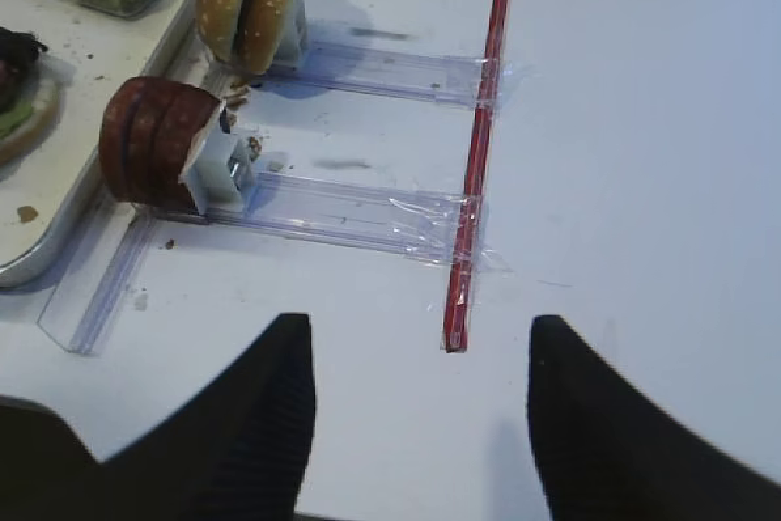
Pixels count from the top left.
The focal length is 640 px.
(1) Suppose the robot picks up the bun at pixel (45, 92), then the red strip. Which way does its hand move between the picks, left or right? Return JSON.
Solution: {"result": "right"}
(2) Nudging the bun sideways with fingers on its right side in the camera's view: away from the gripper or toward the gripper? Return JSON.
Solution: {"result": "away from the gripper"}
